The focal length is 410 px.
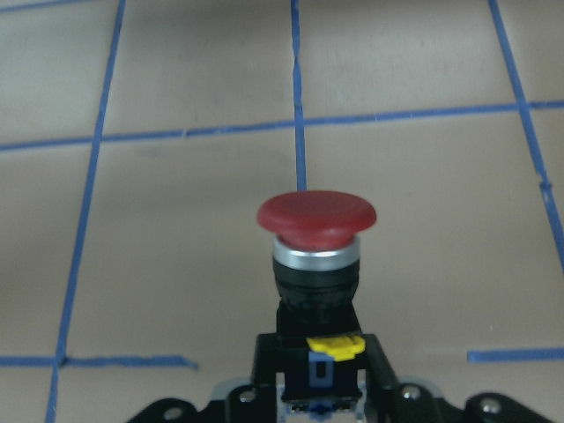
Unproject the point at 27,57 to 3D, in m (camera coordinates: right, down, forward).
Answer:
(-0.371, -0.220, 0.583)

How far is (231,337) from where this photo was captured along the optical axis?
15.60 inches

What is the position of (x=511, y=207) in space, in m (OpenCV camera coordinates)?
(0.230, -0.003, 0.415)

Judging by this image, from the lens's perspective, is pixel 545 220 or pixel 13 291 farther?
pixel 13 291

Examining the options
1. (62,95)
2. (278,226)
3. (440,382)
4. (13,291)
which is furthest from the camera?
(62,95)

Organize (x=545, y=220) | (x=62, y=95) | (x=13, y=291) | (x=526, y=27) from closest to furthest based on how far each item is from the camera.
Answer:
(x=545, y=220), (x=13, y=291), (x=526, y=27), (x=62, y=95)

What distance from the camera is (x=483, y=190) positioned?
425 millimetres

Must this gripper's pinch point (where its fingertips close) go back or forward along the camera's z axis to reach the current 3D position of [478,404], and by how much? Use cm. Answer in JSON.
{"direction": "back", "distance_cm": 5.4}

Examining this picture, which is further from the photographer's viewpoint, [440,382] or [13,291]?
[13,291]

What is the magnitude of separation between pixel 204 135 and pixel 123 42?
0.21m

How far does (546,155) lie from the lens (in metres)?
0.43

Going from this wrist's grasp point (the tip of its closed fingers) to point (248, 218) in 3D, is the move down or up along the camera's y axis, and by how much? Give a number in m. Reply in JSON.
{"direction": "up", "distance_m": 0.050}

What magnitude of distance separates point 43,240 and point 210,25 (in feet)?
1.15

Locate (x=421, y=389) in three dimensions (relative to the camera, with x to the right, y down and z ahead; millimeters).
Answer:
(38, 50, 115)

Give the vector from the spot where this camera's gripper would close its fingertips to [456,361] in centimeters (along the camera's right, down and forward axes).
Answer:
(14.1, 7.7, 20.5)

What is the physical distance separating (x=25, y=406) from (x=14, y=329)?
0.266 ft

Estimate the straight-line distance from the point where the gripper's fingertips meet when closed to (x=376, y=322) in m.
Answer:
0.24

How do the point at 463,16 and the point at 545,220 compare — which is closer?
the point at 545,220

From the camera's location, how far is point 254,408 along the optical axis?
10.7cm

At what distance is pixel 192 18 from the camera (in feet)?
1.88

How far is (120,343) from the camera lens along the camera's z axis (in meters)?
0.41

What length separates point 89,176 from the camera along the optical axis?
1.608ft

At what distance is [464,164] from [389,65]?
0.515 ft

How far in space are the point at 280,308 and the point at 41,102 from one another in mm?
554

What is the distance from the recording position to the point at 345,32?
1.737 ft

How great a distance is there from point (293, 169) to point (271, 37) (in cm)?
20.2

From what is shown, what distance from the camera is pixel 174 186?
1.542ft
